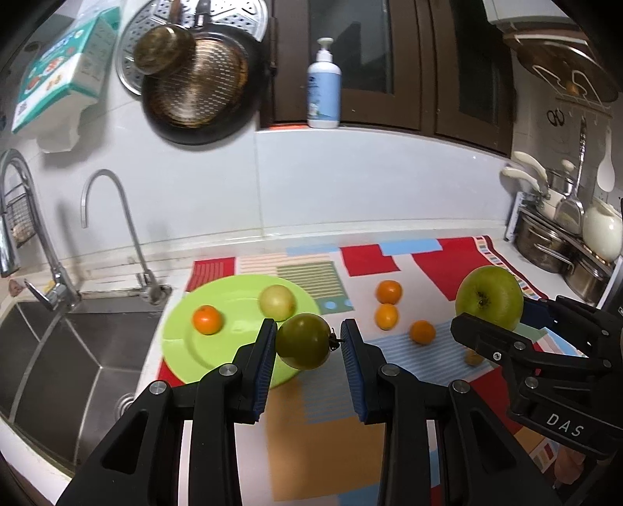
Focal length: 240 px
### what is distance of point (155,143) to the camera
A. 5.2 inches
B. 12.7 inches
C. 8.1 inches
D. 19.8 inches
B

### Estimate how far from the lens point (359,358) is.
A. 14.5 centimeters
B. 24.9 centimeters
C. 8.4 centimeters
C

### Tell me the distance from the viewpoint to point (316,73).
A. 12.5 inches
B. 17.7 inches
A

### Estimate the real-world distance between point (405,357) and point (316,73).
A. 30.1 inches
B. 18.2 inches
B

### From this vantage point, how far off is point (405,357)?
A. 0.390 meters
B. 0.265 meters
B

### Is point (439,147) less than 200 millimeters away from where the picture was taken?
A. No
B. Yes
A

